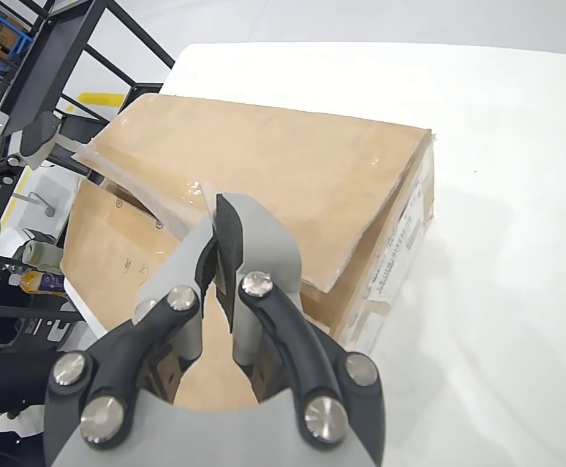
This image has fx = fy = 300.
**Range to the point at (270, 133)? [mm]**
Looks like 232 mm.

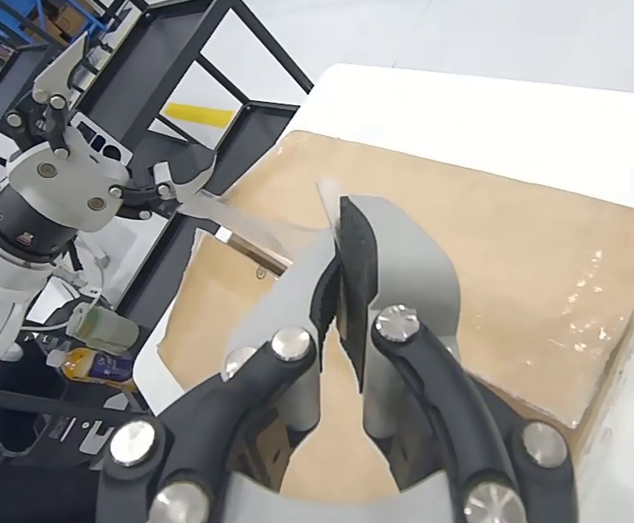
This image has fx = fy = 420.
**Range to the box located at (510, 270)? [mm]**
Looks like 229 mm.

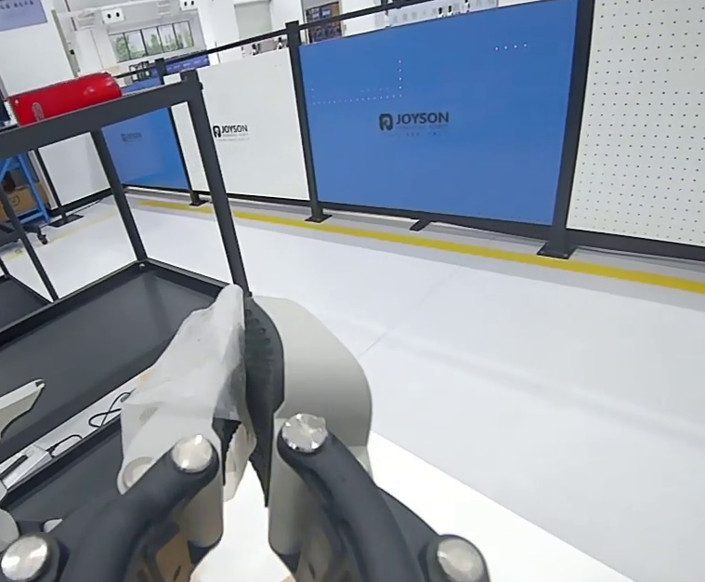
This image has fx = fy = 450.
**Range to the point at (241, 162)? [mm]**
Looks like 3118 mm.

